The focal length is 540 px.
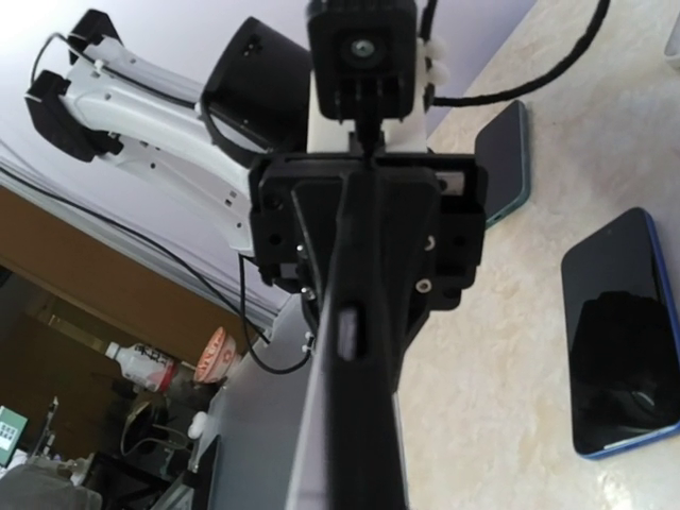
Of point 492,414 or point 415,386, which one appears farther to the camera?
point 415,386

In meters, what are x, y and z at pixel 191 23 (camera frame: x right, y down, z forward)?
(-0.190, -0.307, 0.675)

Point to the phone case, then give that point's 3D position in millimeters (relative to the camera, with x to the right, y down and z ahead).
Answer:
[356,361], at (4, 19, 97)

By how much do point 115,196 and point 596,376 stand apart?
2.489ft

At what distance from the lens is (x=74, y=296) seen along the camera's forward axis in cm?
164.9

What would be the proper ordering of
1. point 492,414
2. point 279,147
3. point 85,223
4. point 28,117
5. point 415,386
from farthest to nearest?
point 85,223, point 28,117, point 415,386, point 492,414, point 279,147

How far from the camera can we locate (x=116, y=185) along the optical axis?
820 mm

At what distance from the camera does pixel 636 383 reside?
0.826ft

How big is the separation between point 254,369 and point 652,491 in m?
0.733

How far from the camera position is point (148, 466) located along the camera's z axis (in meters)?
3.487

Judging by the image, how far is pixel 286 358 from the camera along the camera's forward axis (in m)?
0.777

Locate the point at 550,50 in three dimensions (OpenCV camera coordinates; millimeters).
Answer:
(231, -219, 536)

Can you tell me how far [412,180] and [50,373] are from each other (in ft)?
18.961

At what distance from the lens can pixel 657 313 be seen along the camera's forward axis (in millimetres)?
260

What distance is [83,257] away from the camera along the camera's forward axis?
168.8cm

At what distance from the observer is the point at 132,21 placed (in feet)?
2.198

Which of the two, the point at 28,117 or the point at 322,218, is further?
the point at 28,117

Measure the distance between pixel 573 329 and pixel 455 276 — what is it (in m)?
0.127
